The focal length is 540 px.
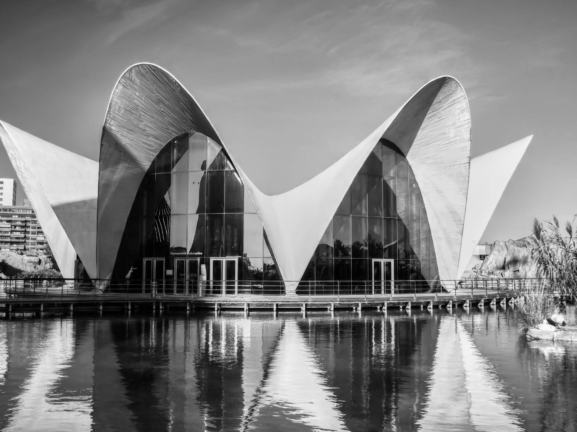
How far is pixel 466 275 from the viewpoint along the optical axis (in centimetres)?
5469

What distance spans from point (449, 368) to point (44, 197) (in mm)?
23631

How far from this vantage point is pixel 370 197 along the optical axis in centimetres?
2757

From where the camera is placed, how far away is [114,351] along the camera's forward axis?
13.1 m

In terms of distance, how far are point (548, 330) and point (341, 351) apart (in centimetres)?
691

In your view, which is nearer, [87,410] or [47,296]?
[87,410]

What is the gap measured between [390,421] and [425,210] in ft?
75.0

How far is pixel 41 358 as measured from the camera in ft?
39.6

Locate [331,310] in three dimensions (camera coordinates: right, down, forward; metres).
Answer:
(1.86, 4.14, 23.52)

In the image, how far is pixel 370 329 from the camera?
17.8 meters

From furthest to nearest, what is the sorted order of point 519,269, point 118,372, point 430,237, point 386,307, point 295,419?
point 519,269 → point 430,237 → point 386,307 → point 118,372 → point 295,419

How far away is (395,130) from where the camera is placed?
89.1 feet

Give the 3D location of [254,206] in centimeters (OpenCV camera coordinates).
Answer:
(-161, -43, 2555)

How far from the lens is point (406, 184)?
29.2 meters

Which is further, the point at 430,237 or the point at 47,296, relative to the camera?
the point at 430,237

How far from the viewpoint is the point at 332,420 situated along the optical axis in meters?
7.85

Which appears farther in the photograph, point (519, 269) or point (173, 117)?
point (519, 269)

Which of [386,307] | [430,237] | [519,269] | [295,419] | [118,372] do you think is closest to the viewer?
[295,419]

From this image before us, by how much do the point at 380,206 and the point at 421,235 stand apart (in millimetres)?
3260

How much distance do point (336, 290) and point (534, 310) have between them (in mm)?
10307

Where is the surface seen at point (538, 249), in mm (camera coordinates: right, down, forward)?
(8041, 1088, 17510)

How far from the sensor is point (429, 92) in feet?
83.5

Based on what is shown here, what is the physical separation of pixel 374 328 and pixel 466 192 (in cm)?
1249
